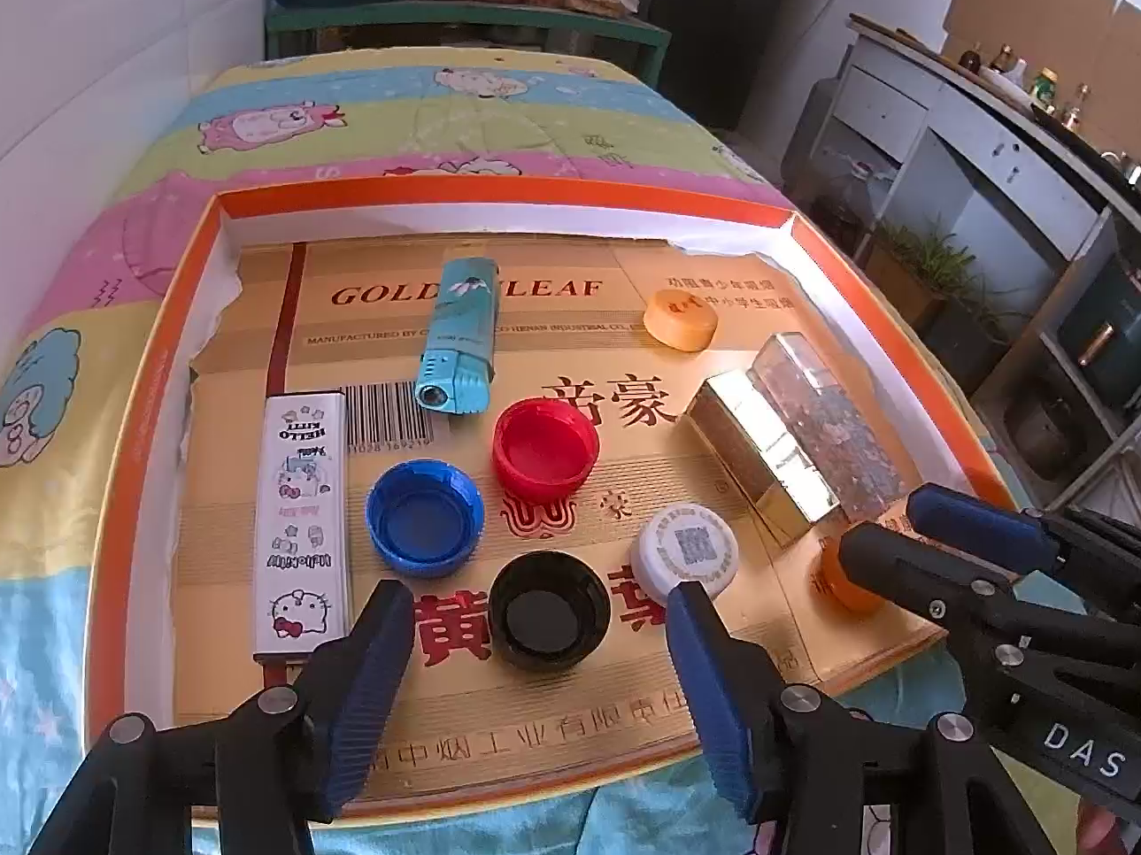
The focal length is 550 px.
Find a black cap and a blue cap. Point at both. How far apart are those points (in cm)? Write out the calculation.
Black cap: pixel (551, 610), depth ≈ 13.5 cm
Blue cap: pixel (424, 519), depth ≈ 14.2 cm
Gap across the image ≈ 4.0 cm
Depth gap = 14.2 − 13.5 = 0.7 cm
Distance = √(gap across the image² + depth gap²) = √(4.0² + 0.7²) = 4.1 cm
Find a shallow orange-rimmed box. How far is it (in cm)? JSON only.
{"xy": [139, 411], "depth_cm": 12.0}
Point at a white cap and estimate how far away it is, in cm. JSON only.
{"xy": [688, 550], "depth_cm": 14.3}
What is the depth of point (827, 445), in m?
0.180
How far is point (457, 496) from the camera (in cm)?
14.4
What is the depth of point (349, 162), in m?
0.278
